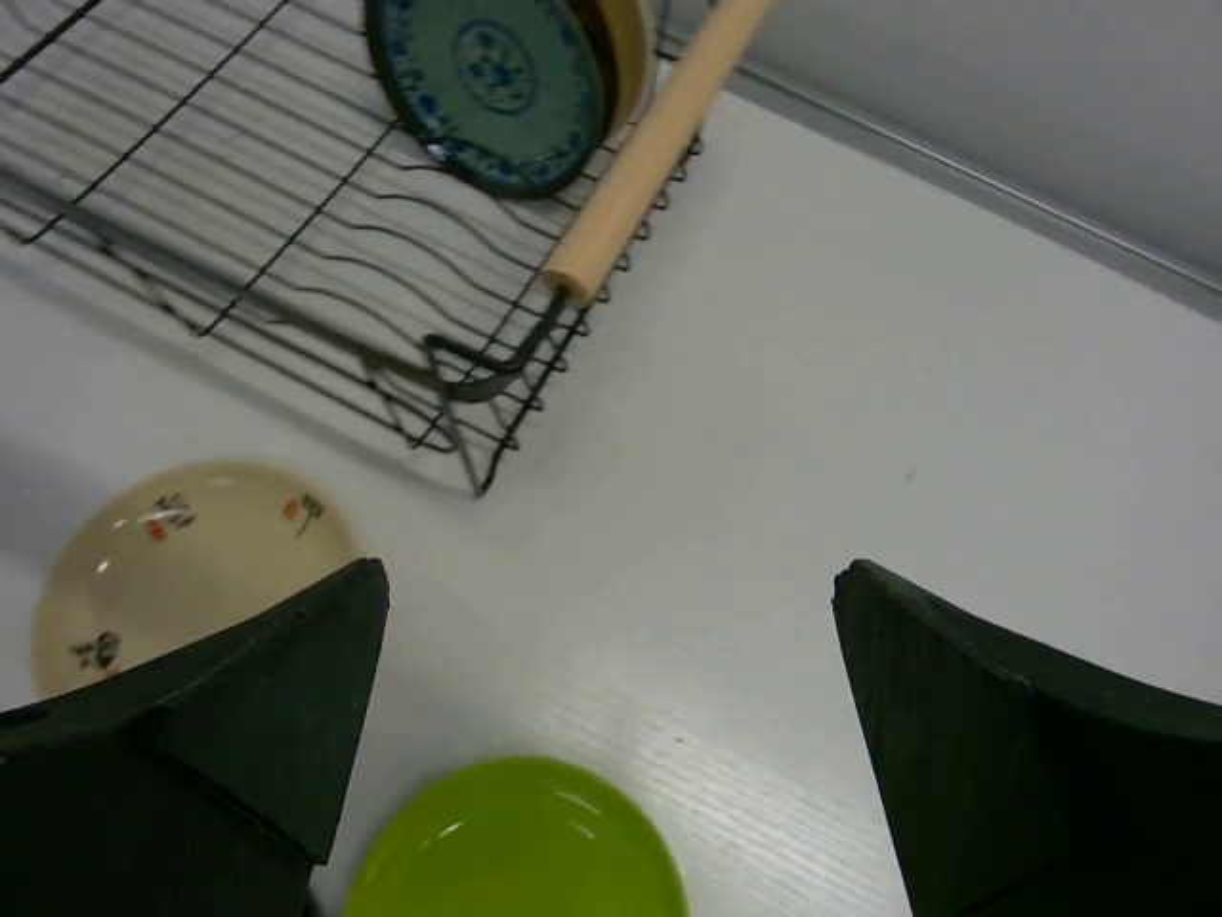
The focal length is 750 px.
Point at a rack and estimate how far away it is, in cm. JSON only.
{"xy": [210, 157], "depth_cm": 47.1}
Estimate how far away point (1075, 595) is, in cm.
42.0
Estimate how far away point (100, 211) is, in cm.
45.0
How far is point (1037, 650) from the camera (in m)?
0.096
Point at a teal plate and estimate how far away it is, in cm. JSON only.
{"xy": [493, 81], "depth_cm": 43.3}
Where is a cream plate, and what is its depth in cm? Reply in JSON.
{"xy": [205, 543], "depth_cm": 38.0}
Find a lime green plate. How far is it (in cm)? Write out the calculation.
Location: (516, 835)
Opposite edges: (379, 837), (661, 837)
Size in pixels = 661 - 379 = 282 px
Real size ≈ 12.7 cm
Depth = focal length * real size / size in pixels = 750 * 12.7 / 282 = 33.8 cm
